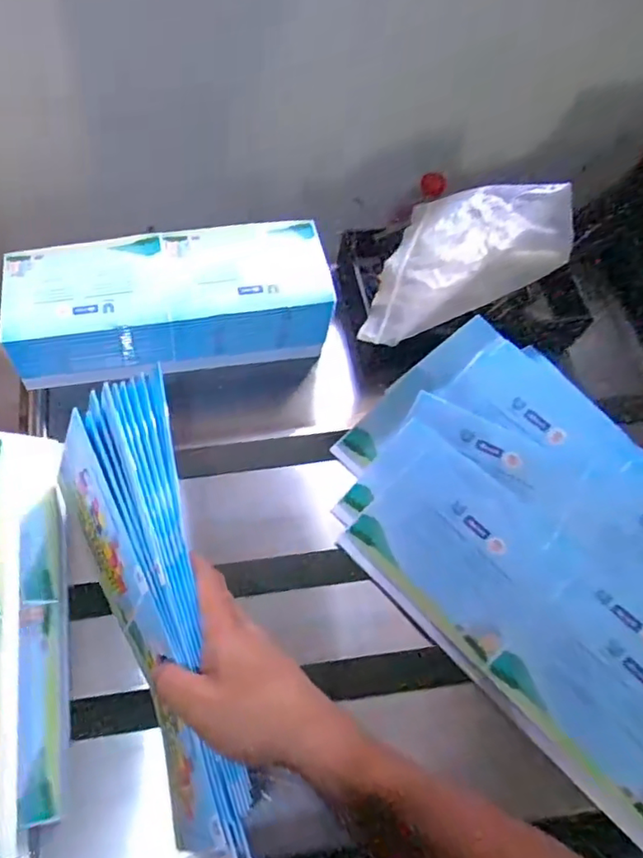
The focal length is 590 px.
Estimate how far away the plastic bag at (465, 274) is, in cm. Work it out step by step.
Endpoints: (358, 331), (573, 237)
True size: about 22.2 cm
Size in the image = sqrt((573 - 358)^2 + (331 - 237)^2) = 235 px
Depth = focal length * true size / size in the image = 590 * 22.2 / 235 = 55.7 cm
